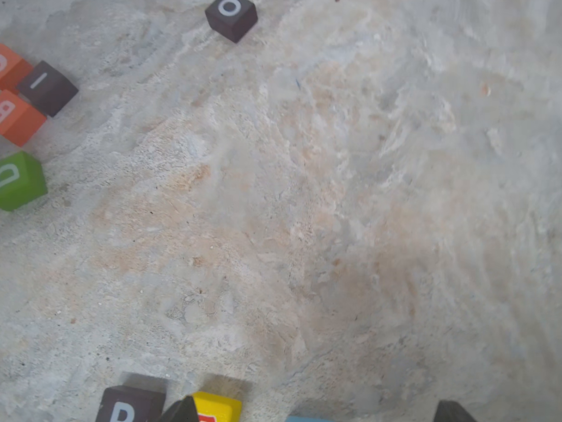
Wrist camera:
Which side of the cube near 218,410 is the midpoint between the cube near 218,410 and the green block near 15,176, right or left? left
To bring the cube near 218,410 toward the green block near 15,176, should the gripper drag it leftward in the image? yes
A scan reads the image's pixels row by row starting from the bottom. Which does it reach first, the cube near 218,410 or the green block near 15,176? the cube
